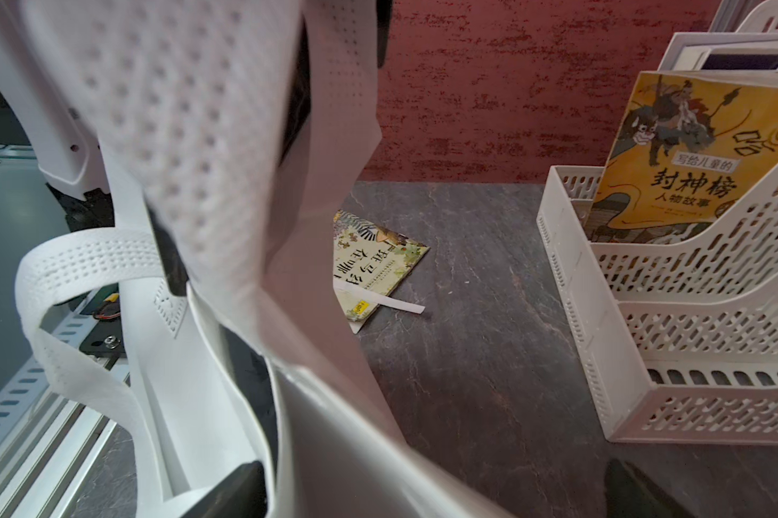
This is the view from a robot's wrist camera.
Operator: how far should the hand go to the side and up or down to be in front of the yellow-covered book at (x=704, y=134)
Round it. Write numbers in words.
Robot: right by twenty-five centimetres, then up by five centimetres
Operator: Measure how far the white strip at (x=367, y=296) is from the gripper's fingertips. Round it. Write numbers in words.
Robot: thirty-five centimetres
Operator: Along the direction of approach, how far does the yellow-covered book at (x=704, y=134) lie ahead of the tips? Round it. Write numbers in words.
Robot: thirty centimetres
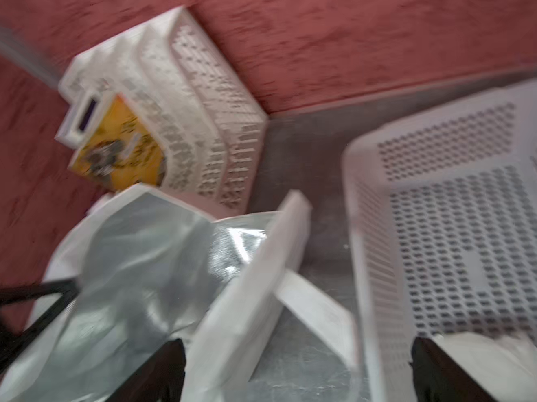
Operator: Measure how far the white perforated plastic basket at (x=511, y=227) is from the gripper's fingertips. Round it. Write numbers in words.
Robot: thirty-eight centimetres
